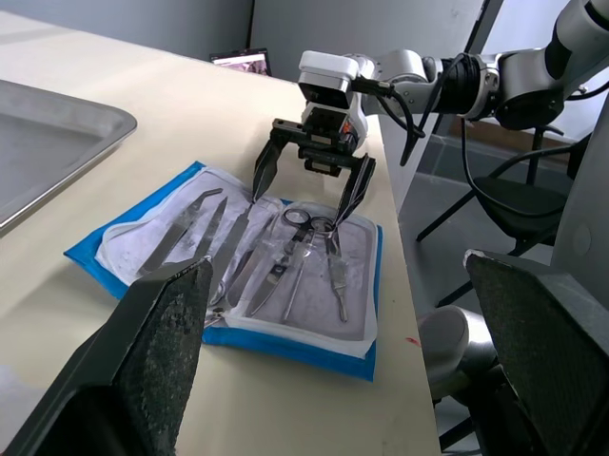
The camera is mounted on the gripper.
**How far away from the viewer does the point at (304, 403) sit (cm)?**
18.5

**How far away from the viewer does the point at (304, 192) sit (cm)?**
36.1

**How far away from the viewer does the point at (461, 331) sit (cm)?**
39.3

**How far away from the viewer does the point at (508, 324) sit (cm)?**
8.2

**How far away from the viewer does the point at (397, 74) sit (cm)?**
37.9

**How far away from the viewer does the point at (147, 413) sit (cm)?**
6.2

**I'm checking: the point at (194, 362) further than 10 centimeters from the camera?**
No

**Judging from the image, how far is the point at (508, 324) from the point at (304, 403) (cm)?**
13.0

